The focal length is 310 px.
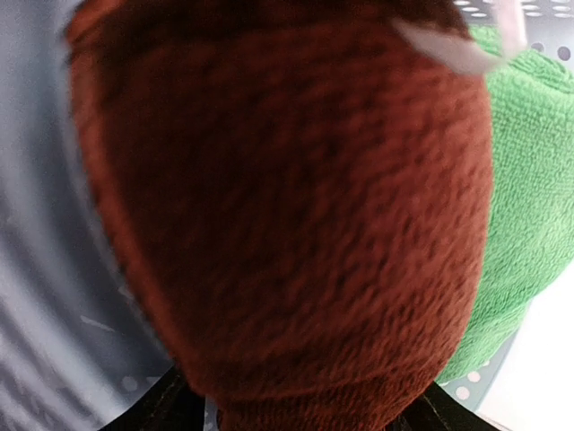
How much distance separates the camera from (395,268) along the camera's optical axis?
5.1cm

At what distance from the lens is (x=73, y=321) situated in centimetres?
6.6

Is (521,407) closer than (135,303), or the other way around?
(135,303)

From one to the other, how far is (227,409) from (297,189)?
53 millimetres

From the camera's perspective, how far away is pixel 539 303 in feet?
0.531

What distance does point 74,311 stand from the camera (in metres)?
0.065

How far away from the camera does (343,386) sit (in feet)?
0.178

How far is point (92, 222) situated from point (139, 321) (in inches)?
1.35

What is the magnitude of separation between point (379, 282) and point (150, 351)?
76 millimetres

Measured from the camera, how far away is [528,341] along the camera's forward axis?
0.173 metres

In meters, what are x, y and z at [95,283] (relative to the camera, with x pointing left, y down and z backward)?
(0.050, 0.018, -0.067)

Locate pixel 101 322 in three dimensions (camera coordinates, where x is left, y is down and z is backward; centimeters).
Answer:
(5.3, 3.1, -7.1)

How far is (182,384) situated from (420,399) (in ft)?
0.212

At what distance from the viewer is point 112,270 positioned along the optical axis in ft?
0.228

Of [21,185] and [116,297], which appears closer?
[21,185]

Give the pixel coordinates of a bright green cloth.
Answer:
(529, 180)

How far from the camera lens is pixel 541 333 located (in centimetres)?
16.4

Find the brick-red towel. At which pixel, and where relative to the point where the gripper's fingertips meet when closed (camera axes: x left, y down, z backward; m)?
(287, 206), offset (0.002, -0.053, 0.044)

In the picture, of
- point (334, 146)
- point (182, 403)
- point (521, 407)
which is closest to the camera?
point (334, 146)
